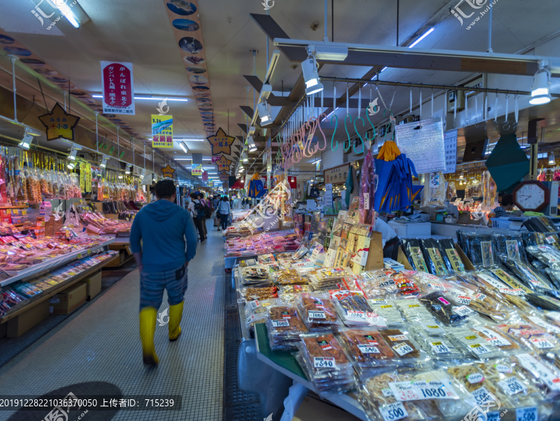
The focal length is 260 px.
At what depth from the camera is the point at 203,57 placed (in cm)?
455

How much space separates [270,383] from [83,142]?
8095 mm

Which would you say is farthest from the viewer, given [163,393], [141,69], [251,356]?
[141,69]

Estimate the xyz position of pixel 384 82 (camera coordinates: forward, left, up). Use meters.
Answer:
(3.09, -1.20, 1.47)

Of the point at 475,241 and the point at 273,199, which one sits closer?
the point at 475,241

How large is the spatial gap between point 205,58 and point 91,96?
13.9 ft

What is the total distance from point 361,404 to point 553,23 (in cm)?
567

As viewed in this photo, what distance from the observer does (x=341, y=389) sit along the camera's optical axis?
1237 millimetres

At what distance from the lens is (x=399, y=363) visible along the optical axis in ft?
4.31

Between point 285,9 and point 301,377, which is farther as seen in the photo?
point 285,9

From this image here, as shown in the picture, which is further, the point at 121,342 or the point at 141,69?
the point at 141,69

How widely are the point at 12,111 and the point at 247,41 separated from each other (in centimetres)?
462

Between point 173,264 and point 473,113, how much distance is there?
6388mm

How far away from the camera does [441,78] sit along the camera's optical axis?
576cm

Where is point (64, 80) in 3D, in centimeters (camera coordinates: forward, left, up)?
(585, 496, 297)

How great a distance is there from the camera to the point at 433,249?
259 cm

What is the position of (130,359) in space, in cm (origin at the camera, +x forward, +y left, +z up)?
(280, 164, -161)

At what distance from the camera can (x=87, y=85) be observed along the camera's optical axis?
20.3 feet

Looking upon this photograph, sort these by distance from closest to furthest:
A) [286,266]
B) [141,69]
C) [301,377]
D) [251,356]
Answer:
[301,377], [251,356], [286,266], [141,69]

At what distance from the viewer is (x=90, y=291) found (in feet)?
14.5

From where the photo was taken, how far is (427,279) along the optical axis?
219 cm

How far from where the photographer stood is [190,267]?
6.42 metres

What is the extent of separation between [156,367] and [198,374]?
0.47m
